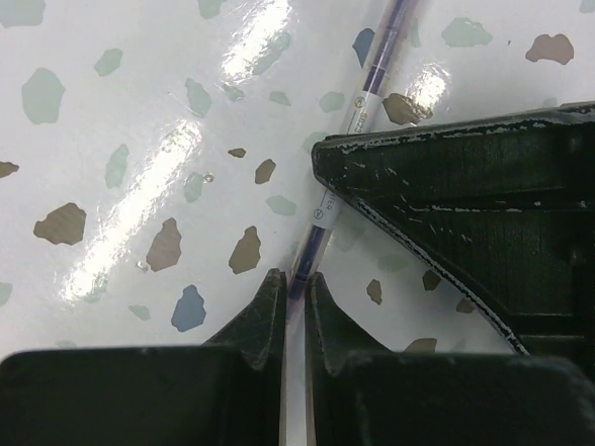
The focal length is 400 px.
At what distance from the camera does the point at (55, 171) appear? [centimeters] ~14.8 centimeters
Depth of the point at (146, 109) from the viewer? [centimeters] ~14.8 centimeters
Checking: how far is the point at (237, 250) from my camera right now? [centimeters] ~15.5 centimeters
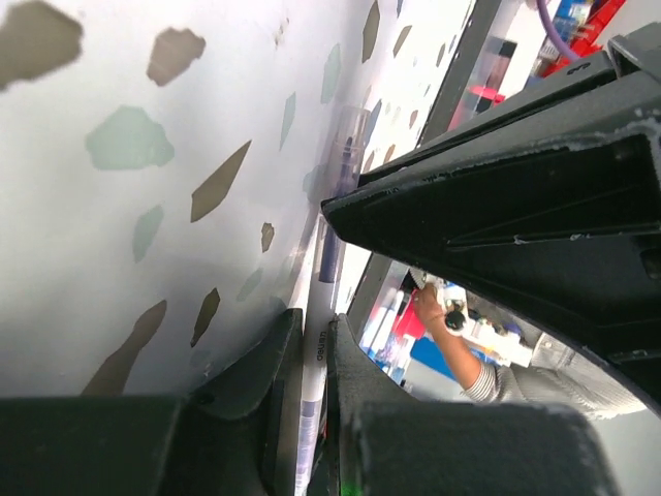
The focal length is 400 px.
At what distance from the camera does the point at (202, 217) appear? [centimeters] ~7.2 centimeters
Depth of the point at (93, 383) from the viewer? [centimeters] ~6.1 centimeters
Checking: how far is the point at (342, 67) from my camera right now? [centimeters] ~10.3 centimeters
